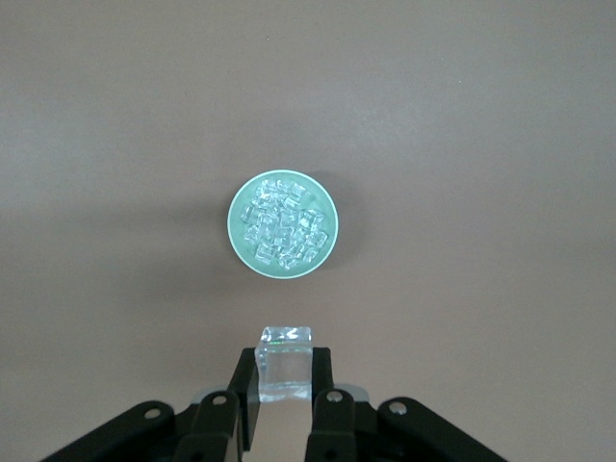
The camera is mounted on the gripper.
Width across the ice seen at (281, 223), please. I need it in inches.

roughly 4.1 in

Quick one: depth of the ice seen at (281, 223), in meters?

roughly 0.481 m

